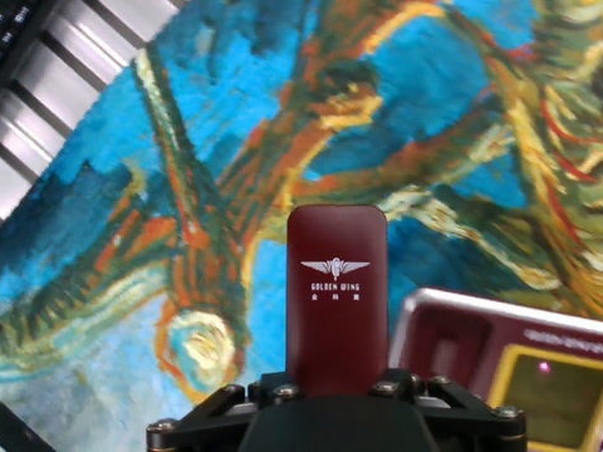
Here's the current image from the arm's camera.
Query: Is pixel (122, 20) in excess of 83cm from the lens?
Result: no
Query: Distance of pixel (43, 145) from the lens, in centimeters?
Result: 40.0cm
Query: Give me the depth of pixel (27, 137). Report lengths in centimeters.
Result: 40.1cm
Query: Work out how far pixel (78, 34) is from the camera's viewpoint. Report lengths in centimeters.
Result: 39.5cm
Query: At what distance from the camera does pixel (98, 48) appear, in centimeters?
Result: 39.5cm
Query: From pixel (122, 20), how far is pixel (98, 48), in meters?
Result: 0.025m
